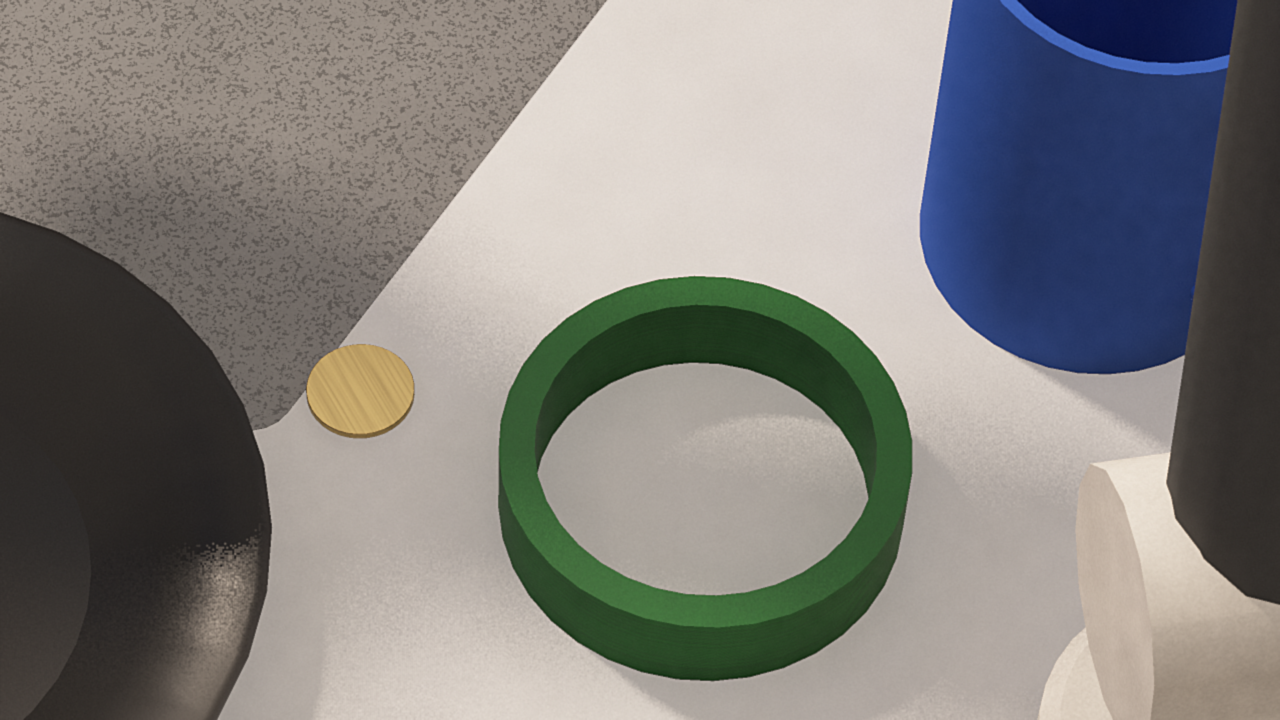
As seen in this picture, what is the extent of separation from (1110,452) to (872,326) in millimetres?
63

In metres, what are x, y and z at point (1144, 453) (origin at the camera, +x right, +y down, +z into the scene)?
(0.116, 0.021, 0.911)

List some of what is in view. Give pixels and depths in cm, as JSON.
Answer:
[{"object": "coin", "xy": [360, 391], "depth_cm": 91.1}]

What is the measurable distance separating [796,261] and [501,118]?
8.1 centimetres

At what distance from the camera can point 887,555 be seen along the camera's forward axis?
2.873 ft

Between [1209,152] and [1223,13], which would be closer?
[1209,152]

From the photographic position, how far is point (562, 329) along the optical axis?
896 mm

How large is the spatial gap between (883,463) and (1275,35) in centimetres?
23.9

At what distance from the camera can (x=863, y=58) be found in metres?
0.971

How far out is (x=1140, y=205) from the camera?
0.866 metres

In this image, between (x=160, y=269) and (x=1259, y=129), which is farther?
(x=160, y=269)

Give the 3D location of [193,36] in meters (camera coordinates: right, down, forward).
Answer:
(-0.109, -0.079, 0.968)

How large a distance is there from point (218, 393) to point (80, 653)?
6.7 cm

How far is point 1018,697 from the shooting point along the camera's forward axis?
0.874 meters

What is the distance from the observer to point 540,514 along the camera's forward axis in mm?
869

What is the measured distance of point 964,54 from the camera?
86.7 centimetres

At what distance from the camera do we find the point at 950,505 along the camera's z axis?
0.901m

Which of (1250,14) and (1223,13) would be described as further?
(1223,13)
